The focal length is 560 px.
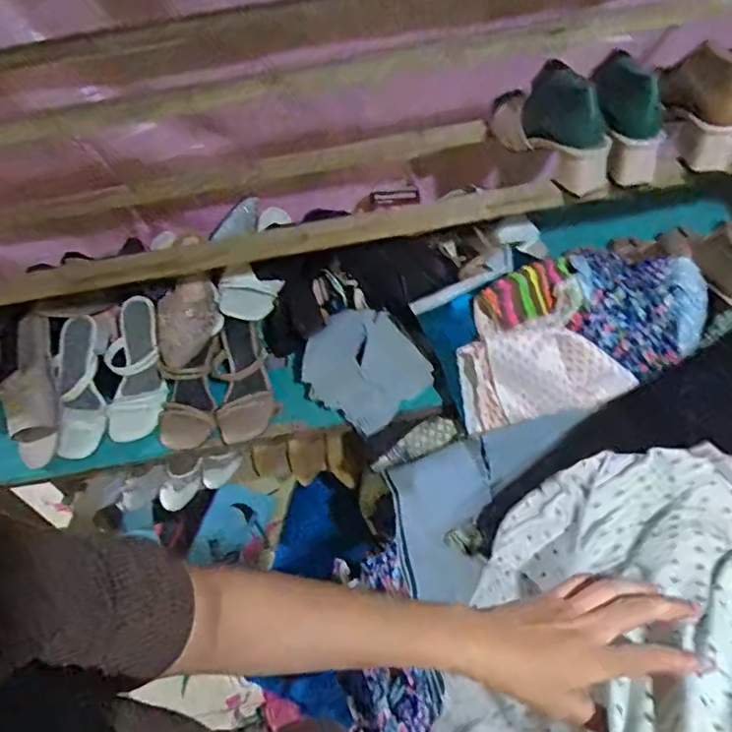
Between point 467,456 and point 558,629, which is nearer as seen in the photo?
point 558,629

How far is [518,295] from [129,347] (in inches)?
23.69

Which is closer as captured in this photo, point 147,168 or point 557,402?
point 557,402

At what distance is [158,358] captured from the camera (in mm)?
873

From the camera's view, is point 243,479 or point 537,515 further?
point 243,479

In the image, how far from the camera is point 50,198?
2.911 ft

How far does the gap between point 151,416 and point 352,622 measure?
60.2cm

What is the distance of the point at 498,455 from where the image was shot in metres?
0.769

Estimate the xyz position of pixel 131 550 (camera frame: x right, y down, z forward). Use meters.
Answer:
(-0.134, 0.105, 0.322)

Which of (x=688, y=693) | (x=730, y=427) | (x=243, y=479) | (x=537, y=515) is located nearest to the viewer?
(x=688, y=693)

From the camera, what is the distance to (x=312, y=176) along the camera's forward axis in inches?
36.68

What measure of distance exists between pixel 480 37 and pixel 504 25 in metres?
0.037

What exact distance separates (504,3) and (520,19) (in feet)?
0.134

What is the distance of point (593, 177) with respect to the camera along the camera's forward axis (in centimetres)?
70.2

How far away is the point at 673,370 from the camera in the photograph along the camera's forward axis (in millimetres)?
767

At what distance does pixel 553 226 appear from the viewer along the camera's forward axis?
110.0 cm

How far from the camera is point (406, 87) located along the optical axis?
0.853m

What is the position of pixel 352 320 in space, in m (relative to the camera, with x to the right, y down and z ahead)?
(-0.021, -0.071, 0.880)

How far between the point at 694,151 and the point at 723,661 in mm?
565

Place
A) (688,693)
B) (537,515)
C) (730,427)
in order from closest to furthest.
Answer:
(688,693) → (537,515) → (730,427)

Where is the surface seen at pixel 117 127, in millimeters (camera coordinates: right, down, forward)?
(-351, -338, 799)

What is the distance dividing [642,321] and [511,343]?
0.179m

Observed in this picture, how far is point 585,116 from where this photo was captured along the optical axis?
66.2cm
